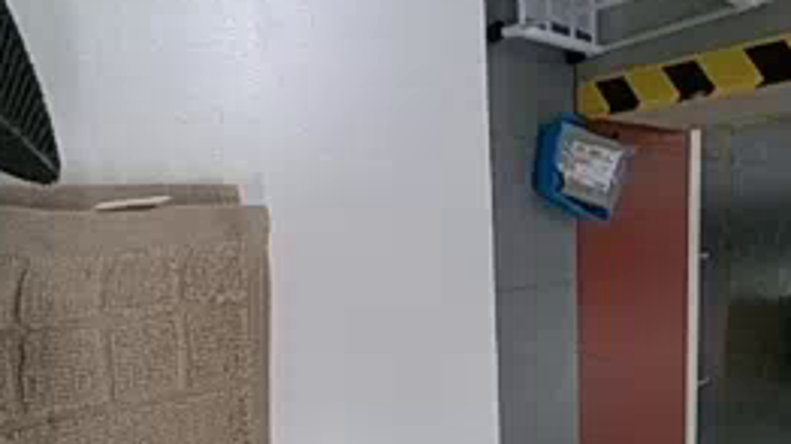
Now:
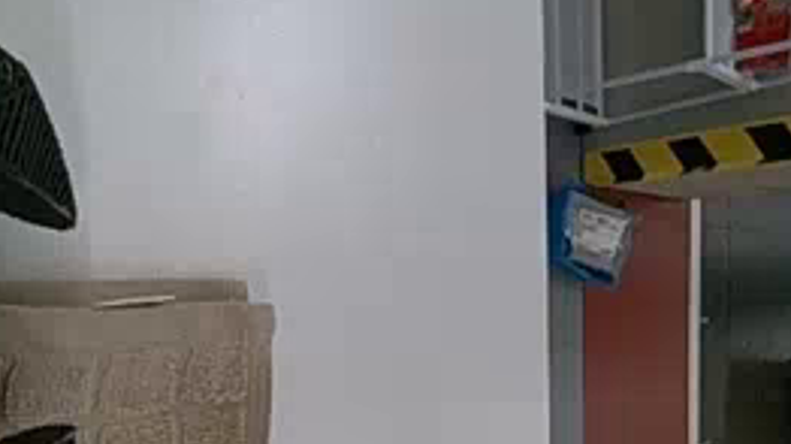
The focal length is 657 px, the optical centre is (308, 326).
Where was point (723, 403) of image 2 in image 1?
[722, 340]
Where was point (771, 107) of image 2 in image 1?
[771, 24]
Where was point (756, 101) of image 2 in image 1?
[756, 18]
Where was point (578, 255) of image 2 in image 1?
[570, 189]
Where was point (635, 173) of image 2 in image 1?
[630, 102]
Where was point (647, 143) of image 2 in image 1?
[642, 69]
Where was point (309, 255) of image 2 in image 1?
[193, 130]
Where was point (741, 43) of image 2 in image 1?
out of view
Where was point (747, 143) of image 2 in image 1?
[746, 65]
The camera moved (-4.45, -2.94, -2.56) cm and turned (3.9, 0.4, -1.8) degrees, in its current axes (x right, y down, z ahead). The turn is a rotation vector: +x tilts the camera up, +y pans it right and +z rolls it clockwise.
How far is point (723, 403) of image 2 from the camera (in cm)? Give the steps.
Match in image 1: (722, 340)
Lens distortion: small
With the camera's turn undone = (722, 340) rotated by (-3.9, -0.4, 1.8) degrees = (716, 398)
Shift in x = 716 - 723 = -7 px, too small to triangulate
Depth: about 289.1 cm
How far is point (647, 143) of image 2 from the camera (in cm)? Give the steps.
Match in image 1: (642, 69)
Lens distortion: small
With the camera's turn undone = (642, 69) rotated by (-3.9, -0.4, 1.8) degrees = (636, 130)
Shift in y = 130 - 143 = -13 px
Pixels from centre = 130 - 326 = -196 px
Depth = (focal length * move down - pixels from centre * move ahead) / shift = (657 * (-2.94) - (-196) * (-2.56)) / (-13) = (-1931.58 - 501.76) / (-13) = -2433.34 / (-13) = 187.2 cm
